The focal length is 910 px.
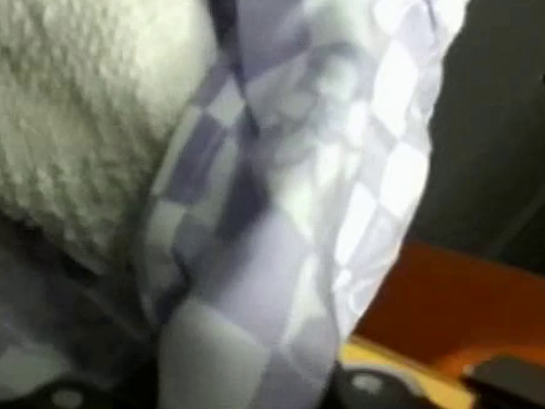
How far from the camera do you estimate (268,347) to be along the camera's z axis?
4.99 inches

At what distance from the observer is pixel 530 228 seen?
222.8 cm

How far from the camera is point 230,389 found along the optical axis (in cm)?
12.5

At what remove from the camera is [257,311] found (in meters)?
0.127
